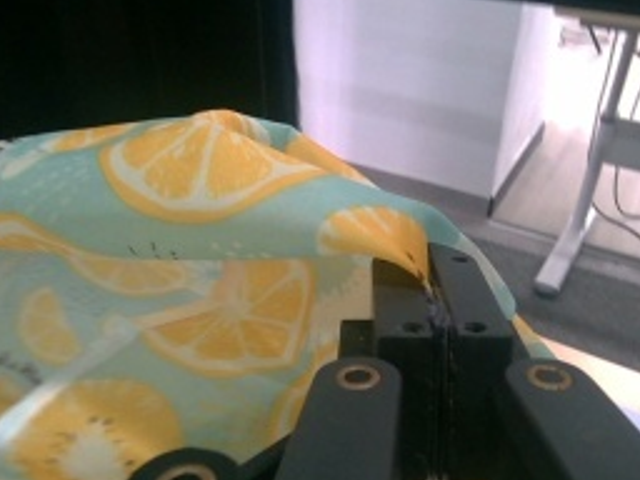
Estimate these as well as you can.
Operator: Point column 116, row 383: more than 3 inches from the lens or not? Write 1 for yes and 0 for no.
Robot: 1
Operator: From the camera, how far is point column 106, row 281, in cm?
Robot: 17.8 centimeters
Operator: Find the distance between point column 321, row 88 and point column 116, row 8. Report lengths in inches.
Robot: 26.6 inches
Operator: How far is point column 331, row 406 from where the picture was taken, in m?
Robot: 0.064 meters
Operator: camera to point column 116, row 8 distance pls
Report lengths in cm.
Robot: 142.5 centimeters
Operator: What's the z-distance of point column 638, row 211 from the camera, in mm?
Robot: 1766 millimeters
